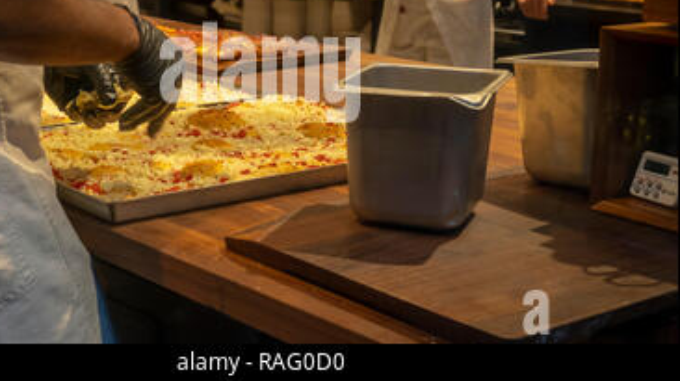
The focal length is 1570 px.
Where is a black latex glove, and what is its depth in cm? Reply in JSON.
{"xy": [147, 78], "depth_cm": 192.7}
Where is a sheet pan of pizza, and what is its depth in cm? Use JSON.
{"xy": [201, 160], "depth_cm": 221.9}
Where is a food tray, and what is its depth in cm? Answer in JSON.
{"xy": [203, 194], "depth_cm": 208.8}
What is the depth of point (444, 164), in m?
1.866
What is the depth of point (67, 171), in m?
2.188
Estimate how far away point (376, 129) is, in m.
1.881
